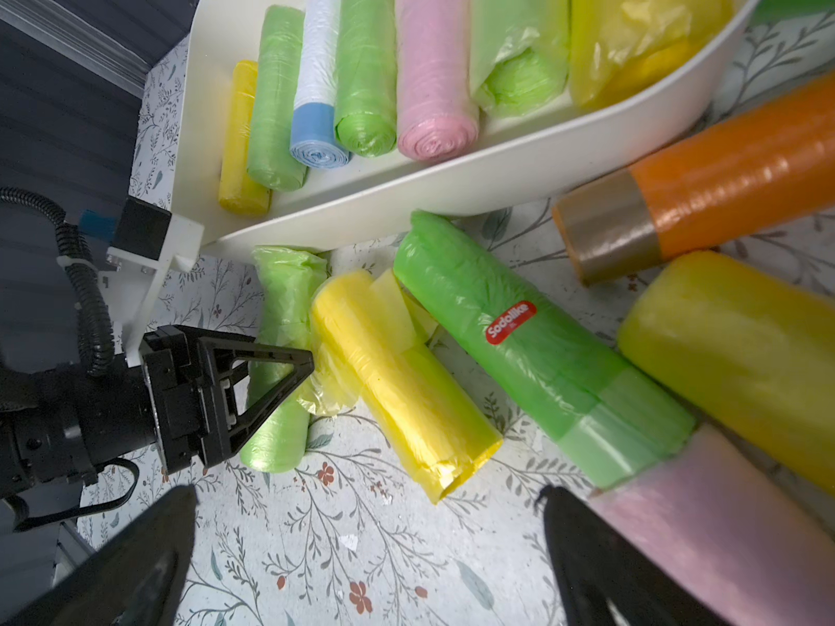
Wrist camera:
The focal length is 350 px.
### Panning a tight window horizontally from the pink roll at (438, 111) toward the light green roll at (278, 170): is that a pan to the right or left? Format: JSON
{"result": "left"}

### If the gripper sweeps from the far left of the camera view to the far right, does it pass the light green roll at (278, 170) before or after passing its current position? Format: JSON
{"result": "before"}

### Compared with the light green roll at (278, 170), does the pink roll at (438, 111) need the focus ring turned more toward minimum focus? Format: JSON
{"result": "yes"}

